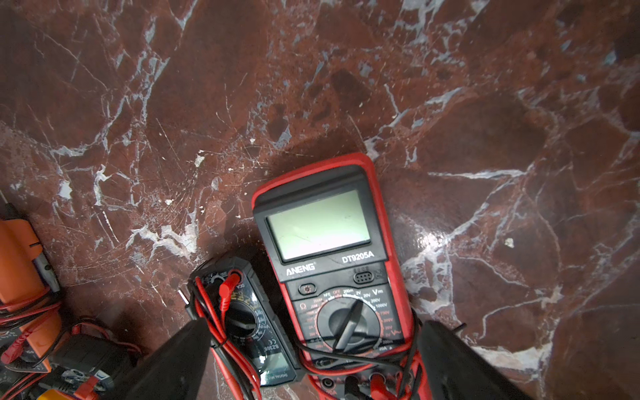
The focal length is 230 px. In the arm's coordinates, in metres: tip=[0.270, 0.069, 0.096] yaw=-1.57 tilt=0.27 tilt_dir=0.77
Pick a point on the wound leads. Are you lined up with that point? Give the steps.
Wound leads: at (346, 365)
Spot straight below the gripper: (330, 257)
Gap right in the picture ≈ 0.014 m
Gap up in the picture ≈ -0.076 m
Picture right, in the arm's axes = (cos(yaw), sin(yaw)) = (cos(-1.57), sin(-1.57)) = (0.001, -1.000)
Picture up, in the arm's axes = (-sin(yaw), cos(yaw)) = (1.000, 0.001)
Move = gap right × picture right + gap up × picture up = 0.014 × (0.001, -1.000) + (-0.076) × (1.000, 0.001) = (-0.076, -0.014) m
Target = tip + move = (0.270, 0.069) + (-0.076, -0.014) = (0.194, 0.055) m
Length of the move = √((-0.076)² + (-0.014)²) = 0.077 m
Lined up (within 0.02 m)? 0.077 ≥ 0.02, so no
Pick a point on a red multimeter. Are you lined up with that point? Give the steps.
Red multimeter: at (332, 277)
Spot straight below the gripper: (330, 257)
Gap right in the picture ≈ 0.001 m
Gap up in the picture ≈ -0.015 m
Picture right, in the arm's axes = (cos(yaw), sin(yaw)) = (cos(-1.57), sin(-1.57)) = (0.001, -1.000)
Picture up, in the arm's axes = (-sin(yaw), cos(yaw)) = (1.000, 0.001)
Move = gap right × picture right + gap up × picture up = 0.001 × (0.001, -1.000) + (-0.015) × (1.000, 0.001) = (-0.015, -0.001) m
Target = tip + move = (0.270, 0.069) + (-0.015, -0.001) = (0.255, 0.068) m
Length of the move = √((-0.015)² + (-0.001)²) = 0.015 m
Lined up (within 0.02 m)? 0.015 < 0.02, so yes
